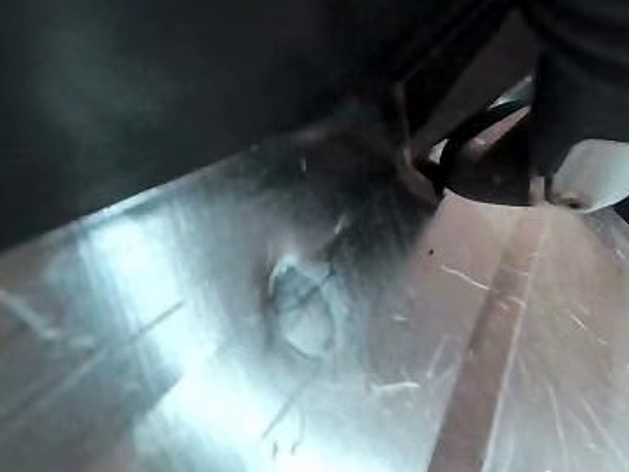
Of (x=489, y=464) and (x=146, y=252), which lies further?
(x=489, y=464)

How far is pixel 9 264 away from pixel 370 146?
0.065 m

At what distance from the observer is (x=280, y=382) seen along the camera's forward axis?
7.3 centimetres

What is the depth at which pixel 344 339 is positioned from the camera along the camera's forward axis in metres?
0.084

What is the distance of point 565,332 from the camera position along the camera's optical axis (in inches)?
5.01

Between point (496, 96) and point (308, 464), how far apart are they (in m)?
0.058

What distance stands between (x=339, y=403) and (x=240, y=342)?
1.8cm

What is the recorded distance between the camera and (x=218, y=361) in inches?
2.69

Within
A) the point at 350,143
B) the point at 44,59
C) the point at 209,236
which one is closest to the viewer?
the point at 44,59

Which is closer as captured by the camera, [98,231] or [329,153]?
[98,231]

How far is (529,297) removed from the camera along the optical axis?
125mm

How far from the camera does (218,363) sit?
0.068 metres

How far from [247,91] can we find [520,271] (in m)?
0.084

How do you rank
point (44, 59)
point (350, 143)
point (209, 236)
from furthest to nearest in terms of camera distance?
point (350, 143)
point (209, 236)
point (44, 59)

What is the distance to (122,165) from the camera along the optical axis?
0.068 m

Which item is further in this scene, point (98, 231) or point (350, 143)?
point (350, 143)

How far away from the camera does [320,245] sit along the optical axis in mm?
90

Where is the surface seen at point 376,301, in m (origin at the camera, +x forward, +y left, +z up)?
(0.092, -0.010, -0.011)

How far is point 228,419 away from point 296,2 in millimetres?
52

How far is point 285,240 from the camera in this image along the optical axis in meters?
0.085

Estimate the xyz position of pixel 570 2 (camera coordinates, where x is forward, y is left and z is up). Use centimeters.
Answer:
(4.2, -2.0, 1.8)

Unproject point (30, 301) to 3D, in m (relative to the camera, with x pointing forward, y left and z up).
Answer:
(0.059, 0.033, -0.008)
